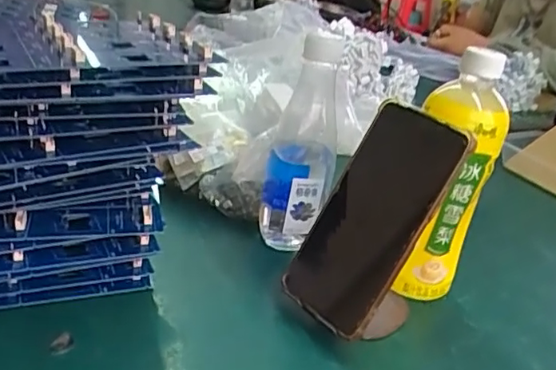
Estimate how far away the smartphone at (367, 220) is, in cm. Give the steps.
Edge pixels: (441, 121), (327, 327)
Actual span across the line of sight ≈ 16.8 cm
Span in pixels = sqrt((441 - 327)^2 + (327 - 121)^2) = 235 px
Focal length ≈ 580 px
Distance from the camera = focal length * actual span / span in pixels = 580 * 16.8 / 235 = 41.5 cm
